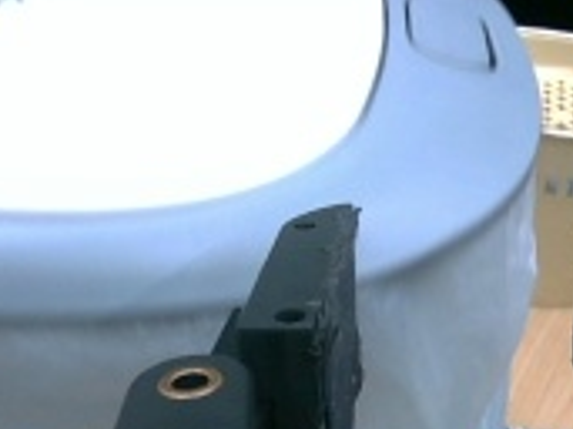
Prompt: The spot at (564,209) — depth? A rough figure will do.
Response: 40 cm

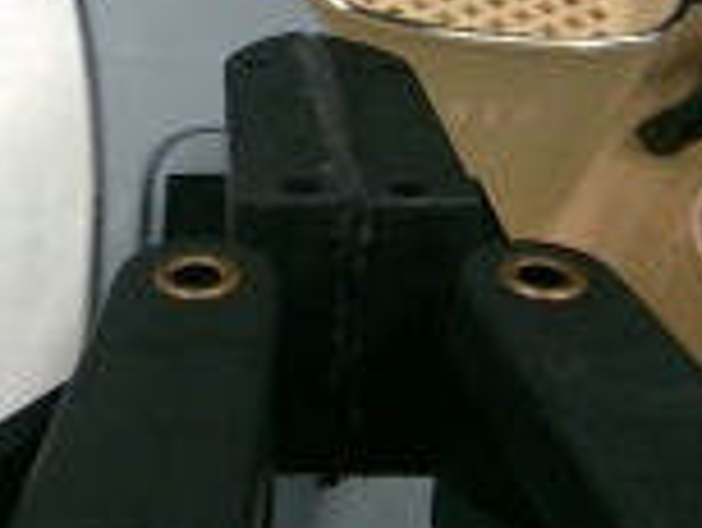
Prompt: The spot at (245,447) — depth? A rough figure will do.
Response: 6 cm

